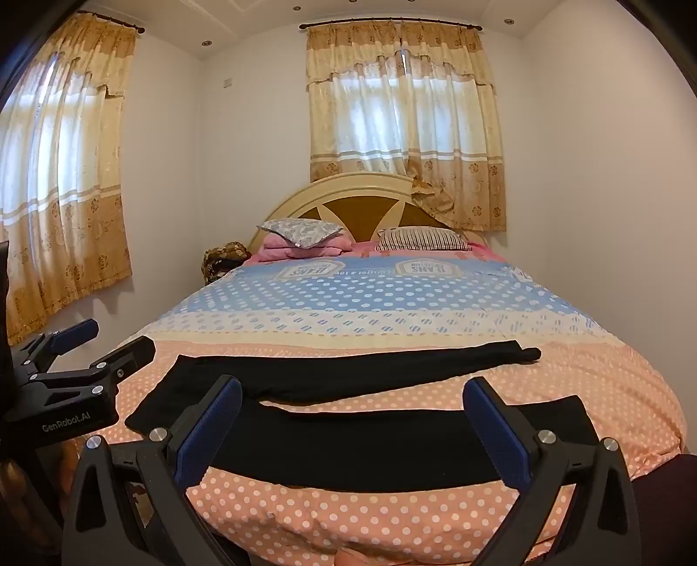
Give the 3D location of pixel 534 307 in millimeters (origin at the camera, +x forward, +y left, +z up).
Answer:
(748, -611, -25)

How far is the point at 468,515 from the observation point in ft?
0.730

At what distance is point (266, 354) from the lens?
2.026 feet

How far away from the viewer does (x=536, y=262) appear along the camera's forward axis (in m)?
1.900

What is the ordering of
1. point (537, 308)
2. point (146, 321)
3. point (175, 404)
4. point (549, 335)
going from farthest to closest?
point (146, 321) > point (537, 308) > point (549, 335) > point (175, 404)

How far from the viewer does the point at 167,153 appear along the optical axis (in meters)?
1.500

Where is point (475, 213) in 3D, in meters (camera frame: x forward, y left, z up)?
(1.803, -0.936, 0.655)

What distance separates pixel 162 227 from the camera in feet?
5.234

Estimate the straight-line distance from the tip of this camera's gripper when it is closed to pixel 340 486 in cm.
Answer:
25.5

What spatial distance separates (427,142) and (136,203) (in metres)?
2.139

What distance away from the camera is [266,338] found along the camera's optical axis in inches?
26.99

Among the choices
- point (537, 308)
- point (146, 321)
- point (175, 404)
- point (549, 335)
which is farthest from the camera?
point (146, 321)

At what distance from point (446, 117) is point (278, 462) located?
2.229m

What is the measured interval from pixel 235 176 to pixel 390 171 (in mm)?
1278

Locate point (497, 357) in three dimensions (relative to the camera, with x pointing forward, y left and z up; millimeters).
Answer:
(479, -295, -116)

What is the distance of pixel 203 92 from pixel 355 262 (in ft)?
7.394

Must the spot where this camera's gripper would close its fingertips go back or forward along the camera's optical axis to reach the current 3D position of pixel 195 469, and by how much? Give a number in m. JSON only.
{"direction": "back", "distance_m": 0.066}

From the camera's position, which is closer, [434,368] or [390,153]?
[434,368]

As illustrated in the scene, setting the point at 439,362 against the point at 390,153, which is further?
the point at 390,153

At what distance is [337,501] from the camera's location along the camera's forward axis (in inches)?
10.51

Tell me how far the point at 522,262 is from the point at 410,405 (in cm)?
210.6

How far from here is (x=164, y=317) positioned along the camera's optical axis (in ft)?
2.906

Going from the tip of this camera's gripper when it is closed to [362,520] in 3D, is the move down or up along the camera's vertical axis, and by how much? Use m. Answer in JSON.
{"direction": "down", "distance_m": 0.227}

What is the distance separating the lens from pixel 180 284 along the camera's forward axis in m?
1.824

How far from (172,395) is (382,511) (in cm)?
43.4

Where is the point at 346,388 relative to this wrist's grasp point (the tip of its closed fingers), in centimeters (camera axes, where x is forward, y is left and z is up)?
(31.7, 1.0, -11.5)

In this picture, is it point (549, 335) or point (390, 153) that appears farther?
point (390, 153)
